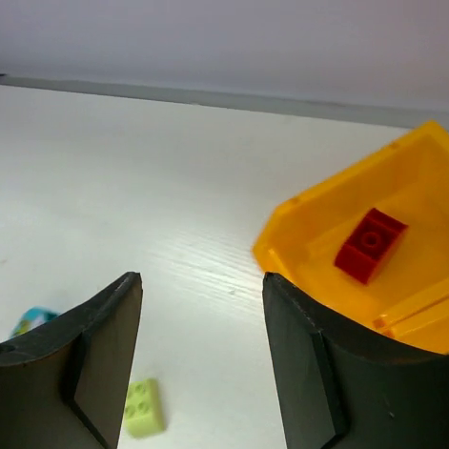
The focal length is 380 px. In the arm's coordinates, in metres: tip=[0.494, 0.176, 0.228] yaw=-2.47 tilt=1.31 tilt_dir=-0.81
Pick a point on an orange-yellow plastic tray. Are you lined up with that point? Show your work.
Orange-yellow plastic tray: at (423, 180)
Where the gripper would land if lowered vertically: (288, 350)
Error right in the picture ≈ 0.137 m
Error up in the picture ≈ 0.136 m
Picture right, in the arm's axes = (cos(yaw), sin(yaw)) = (cos(-2.47), sin(-2.47)) = (-0.783, -0.622)
Picture up, in the arm's axes = (-sin(yaw), cos(yaw)) = (0.622, -0.783)
Move = error right × picture right + error up × picture up = 0.137 × (-0.783, -0.622) + 0.136 × (0.622, -0.783) = (-0.023, -0.192) m
Target = tip + move = (0.494, 0.176) + (-0.023, -0.192) = (0.471, -0.016) m
Distance to move = √((-0.023)² + (-0.192)²) = 0.193 m
Lined up (within 0.02 m)? 0.193 ≥ 0.02, so no
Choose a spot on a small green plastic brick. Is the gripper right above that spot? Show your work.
Small green plastic brick: at (143, 417)
Where the gripper would land if lowered vertically: (288, 350)
Error right in the picture ≈ -0.134 m
Error up in the picture ≈ -0.054 m
Picture right, in the arm's axes = (cos(yaw), sin(yaw)) = (cos(-2.47), sin(-2.47)) = (-0.783, -0.622)
Picture up, in the arm's axes = (-sin(yaw), cos(yaw)) = (0.622, -0.783)
Move = error right × picture right + error up × picture up = -0.134 × (-0.783, -0.622) + (-0.054) × (0.622, -0.783) = (0.071, 0.126) m
Target = tip + move = (0.494, 0.176) + (0.071, 0.126) = (0.565, 0.302) m
Distance to move = √(0.071² + 0.126²) = 0.145 m
Lined up (within 0.02 m)? 0.145 ≥ 0.02, so no
